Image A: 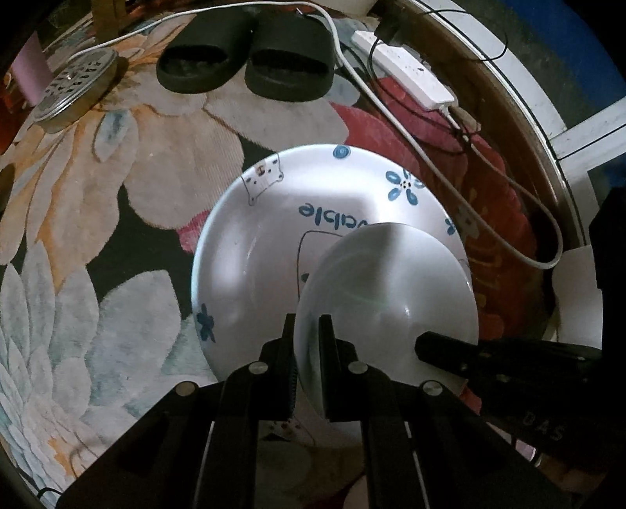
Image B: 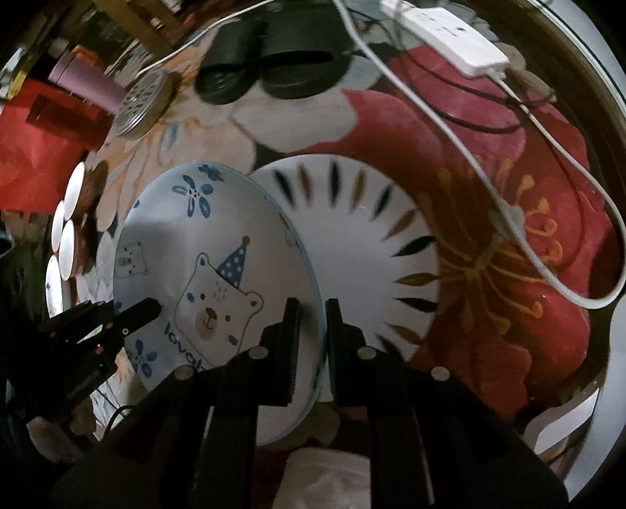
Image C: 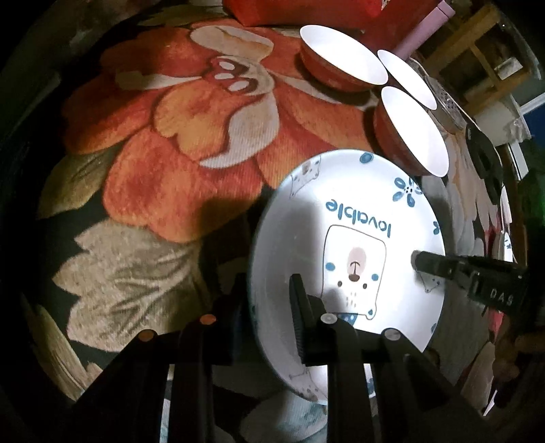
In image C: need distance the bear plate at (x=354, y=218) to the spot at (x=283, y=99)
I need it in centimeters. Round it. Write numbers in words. thirteen centimetres
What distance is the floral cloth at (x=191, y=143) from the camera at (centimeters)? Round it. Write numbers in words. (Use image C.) fourteen centimetres
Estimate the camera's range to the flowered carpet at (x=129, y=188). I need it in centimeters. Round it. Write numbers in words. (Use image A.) fifteen centimetres
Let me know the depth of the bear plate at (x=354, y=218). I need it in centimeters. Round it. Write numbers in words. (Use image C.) sixteen centimetres
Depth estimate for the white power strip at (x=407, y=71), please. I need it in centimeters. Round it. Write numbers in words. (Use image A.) twenty-five centimetres
